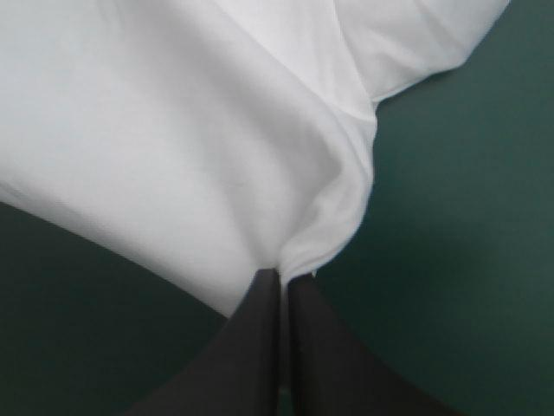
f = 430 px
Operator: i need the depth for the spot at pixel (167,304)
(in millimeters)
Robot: 173 millimeters
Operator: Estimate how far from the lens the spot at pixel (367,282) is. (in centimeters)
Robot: 16.1 centimeters
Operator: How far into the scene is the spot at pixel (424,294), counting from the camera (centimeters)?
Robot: 15.8 centimeters
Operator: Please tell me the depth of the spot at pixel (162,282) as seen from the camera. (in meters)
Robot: 0.173 meters
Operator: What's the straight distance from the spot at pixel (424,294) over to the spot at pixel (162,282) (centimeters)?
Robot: 10.1 centimeters
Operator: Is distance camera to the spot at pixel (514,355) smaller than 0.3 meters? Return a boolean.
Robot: True
